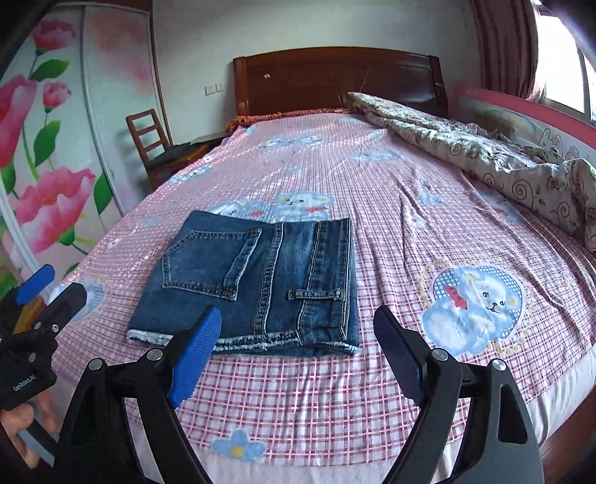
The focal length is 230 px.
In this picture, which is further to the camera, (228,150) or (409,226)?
(228,150)

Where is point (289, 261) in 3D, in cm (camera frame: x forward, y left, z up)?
(27.5, 1.1, -1.5)

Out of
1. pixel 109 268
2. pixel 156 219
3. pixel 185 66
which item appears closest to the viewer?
pixel 109 268

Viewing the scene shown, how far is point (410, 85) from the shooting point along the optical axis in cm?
141.0

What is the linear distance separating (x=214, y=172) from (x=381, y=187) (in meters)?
0.54

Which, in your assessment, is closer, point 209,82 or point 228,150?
point 228,150

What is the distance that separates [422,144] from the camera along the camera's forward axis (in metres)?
0.73

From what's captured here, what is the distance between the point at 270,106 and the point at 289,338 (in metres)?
1.87

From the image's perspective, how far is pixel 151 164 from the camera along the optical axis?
1229 millimetres

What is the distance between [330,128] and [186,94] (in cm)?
153.3

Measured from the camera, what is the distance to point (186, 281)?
26.5 cm

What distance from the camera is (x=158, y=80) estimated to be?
1.43 meters

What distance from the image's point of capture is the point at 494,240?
0.992 ft

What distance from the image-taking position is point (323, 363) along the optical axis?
0.20 m

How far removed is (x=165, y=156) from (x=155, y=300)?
140.4 cm

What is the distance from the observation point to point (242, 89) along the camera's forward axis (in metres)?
1.50

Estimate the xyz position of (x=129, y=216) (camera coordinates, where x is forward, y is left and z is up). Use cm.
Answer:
(54.0, 49.6, 9.7)

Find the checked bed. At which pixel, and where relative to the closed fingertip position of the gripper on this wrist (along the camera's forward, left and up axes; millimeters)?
(391,231), offset (230, -153, 66)
